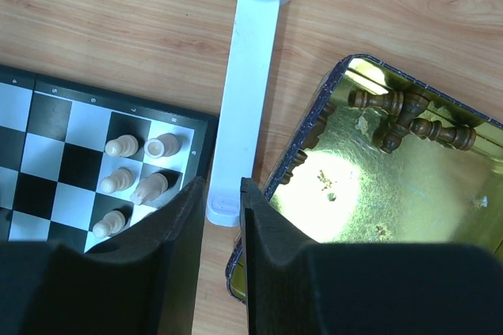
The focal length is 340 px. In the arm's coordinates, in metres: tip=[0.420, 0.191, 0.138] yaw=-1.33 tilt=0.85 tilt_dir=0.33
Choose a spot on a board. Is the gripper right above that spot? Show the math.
Board: pixel (15, 153)
Where the gripper would land: (239, 167)
Error right in the picture ≈ -0.174 m
Error up in the picture ≈ 0.008 m
Picture right, in the arm's axes = (cos(yaw), sin(yaw)) = (cos(-1.33), sin(-1.33)) = (0.238, -0.971)
Picture up, in the arm's axes = (-sin(yaw), cos(yaw)) = (0.971, 0.238)
Move = error right * picture right + error up * picture up = -0.174 * (0.238, -0.971) + 0.008 * (0.971, 0.238) = (-0.034, 0.171) m
Target = tip + move = (0.420, 0.191) + (-0.034, 0.171) = (0.386, 0.362) m
Length of the move = sqrt((-0.034)^2 + 0.171^2) = 0.174 m
Lined up (within 0.02 m)? 0.174 >= 0.02, so no
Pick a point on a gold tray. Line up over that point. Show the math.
Gold tray: pixel (484, 196)
Where the gripper would land: (239, 167)
Error right in the picture ≈ 0.177 m
Error up in the picture ≈ -0.021 m
Picture right, in the arm's axes = (cos(yaw), sin(yaw)) = (cos(-1.33), sin(-1.33)) = (0.238, -0.971)
Picture up, in the arm's axes = (-sin(yaw), cos(yaw)) = (0.971, 0.238)
Move = error right * picture right + error up * picture up = 0.177 * (0.238, -0.971) + (-0.021) * (0.971, 0.238) = (0.022, -0.177) m
Target = tip + move = (0.420, 0.191) + (0.022, -0.177) = (0.442, 0.014) m
Length of the move = sqrt(0.022^2 + (-0.177)^2) = 0.178 m
Lined up before moving (within 0.02 m)? 0.178 >= 0.02, so no
